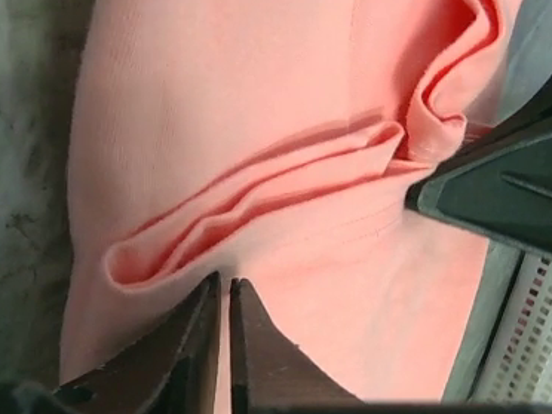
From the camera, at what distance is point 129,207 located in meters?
0.11

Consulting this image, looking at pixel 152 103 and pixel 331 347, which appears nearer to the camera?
pixel 152 103

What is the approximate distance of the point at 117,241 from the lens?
10.8cm

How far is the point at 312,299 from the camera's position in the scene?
0.18m

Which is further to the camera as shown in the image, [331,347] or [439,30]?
[331,347]

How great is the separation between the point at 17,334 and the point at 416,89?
0.13 meters

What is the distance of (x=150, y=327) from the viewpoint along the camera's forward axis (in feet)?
0.39

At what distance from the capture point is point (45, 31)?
96 mm

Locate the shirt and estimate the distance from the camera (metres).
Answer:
(263, 178), 0.138 metres

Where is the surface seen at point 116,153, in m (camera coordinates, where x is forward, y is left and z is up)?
(0.101, 0.028, 0.009)

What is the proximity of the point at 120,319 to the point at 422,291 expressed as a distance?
17.6 cm

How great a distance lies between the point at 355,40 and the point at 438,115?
1.88 inches

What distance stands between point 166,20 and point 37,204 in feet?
0.14

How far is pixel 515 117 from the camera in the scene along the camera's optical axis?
0.24 m

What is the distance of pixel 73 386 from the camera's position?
0.08 metres

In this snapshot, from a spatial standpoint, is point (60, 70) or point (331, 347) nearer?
point (60, 70)

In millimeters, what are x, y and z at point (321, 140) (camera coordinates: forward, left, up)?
(154, -12, 17)

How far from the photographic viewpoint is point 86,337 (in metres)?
0.11
